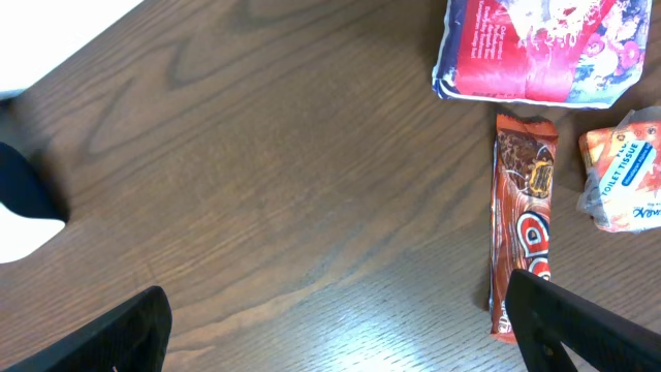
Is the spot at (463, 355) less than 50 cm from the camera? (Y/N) Y
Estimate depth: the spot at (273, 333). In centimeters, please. approximately 32.0 cm
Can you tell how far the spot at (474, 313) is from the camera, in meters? approximately 0.283 m
